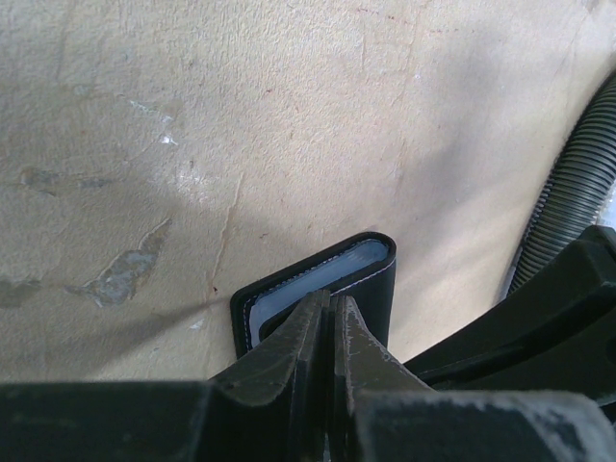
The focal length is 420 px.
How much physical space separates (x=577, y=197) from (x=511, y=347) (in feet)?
0.815

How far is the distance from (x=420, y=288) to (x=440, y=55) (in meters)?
0.137

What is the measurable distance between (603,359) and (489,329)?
0.133 feet

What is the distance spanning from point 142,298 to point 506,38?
0.685 ft

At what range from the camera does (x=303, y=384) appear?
76 millimetres

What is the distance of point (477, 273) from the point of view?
312 mm

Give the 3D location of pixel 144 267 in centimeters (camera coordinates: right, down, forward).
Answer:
(-4.7, 1.0, 12.5)

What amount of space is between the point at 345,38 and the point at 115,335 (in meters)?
0.118

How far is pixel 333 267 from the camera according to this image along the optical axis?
0.168 meters

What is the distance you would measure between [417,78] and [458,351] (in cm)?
11.2

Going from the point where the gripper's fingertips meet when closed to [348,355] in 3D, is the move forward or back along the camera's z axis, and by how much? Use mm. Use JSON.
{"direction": "back", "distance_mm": 61}

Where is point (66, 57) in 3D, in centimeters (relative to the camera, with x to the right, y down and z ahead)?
(-5.1, -3.7, 9.3)

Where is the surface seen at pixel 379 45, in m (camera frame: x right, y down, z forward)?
(0.026, -0.068, 0.149)

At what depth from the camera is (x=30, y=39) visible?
0.289 feet

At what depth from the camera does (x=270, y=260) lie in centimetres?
15.7

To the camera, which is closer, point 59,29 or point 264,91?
point 59,29

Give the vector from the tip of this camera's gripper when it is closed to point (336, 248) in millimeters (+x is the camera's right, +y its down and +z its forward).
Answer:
(4, -17, 29)

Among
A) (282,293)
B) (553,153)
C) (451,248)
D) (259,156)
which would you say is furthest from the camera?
(553,153)

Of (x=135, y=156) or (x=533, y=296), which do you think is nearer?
(x=135, y=156)

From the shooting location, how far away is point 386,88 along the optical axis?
161 millimetres

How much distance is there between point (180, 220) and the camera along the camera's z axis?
0.126 meters

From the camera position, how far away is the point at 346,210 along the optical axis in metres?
0.175

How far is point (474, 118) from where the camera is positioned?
21.6 cm

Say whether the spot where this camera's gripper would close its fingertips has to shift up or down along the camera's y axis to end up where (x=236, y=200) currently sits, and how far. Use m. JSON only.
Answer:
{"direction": "up", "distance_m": 0.035}

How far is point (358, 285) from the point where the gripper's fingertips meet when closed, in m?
0.018

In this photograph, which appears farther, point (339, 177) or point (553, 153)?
point (553, 153)

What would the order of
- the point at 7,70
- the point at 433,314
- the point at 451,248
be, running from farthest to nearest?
the point at 433,314 → the point at 451,248 → the point at 7,70
